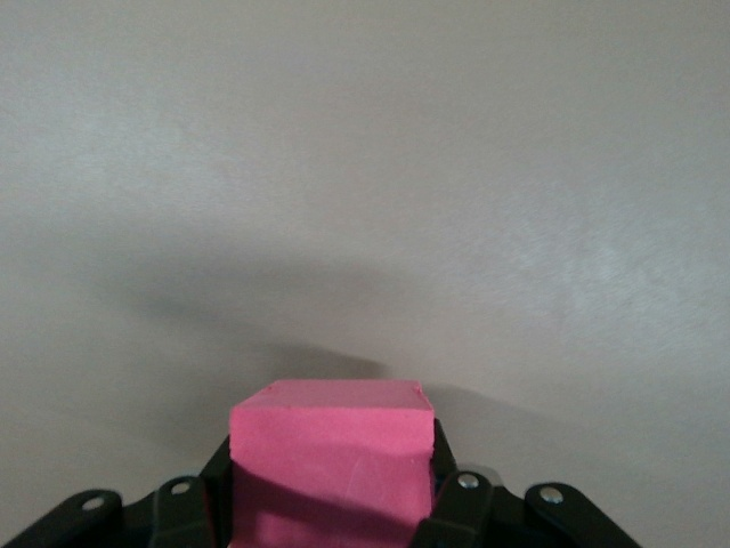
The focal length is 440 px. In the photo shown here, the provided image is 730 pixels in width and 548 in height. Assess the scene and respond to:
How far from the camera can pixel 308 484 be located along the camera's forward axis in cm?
12.4

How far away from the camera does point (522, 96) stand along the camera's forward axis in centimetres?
20.9

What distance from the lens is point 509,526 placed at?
0.102 meters

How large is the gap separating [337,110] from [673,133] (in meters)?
0.158

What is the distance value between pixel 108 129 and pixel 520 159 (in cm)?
21.1

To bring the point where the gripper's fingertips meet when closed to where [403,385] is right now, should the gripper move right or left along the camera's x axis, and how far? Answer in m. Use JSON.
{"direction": "right", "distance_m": 0.025}

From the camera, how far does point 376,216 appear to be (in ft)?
0.709

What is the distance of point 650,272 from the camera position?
20.3 centimetres

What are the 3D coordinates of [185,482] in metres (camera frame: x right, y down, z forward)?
(-0.047, 0.053, 0.113)

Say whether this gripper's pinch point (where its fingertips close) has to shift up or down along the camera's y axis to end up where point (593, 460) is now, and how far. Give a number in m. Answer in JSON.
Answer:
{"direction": "down", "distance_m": 0.027}

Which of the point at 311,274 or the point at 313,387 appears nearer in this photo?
the point at 313,387

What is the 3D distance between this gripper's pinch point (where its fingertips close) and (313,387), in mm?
20

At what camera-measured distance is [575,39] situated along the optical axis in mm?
207

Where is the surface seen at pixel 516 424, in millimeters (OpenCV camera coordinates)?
(71, 71, 209)

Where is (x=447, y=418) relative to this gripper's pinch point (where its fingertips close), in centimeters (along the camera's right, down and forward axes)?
(4.9, 0.9, 4.9)

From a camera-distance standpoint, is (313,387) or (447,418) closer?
(313,387)

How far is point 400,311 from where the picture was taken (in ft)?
0.705

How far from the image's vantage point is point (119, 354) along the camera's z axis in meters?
0.230

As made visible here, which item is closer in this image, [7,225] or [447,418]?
[447,418]

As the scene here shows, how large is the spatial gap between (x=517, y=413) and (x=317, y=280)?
115mm

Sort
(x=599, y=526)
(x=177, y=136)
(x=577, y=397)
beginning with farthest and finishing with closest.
(x=177, y=136) > (x=577, y=397) > (x=599, y=526)

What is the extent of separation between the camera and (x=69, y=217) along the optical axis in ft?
0.763

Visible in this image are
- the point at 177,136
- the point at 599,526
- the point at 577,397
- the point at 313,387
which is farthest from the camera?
the point at 177,136

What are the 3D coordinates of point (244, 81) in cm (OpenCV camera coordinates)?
(-6.2, -9.8, 22.3)

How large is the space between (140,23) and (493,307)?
0.232 meters

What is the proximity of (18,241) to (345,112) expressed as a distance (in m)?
0.188
